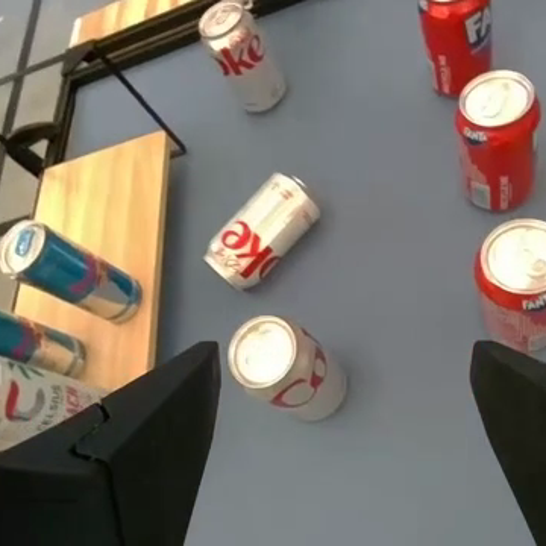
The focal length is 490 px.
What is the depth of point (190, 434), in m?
0.085
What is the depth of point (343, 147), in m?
0.554
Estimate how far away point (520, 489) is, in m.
0.087
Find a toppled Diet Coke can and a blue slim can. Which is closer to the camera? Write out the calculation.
Toppled Diet Coke can: at (263, 229), depth: about 47.7 cm
Blue slim can: at (47, 263), depth: about 41.1 cm
Comparison: 41.1 < 47.7
Closer to the camera: blue slim can
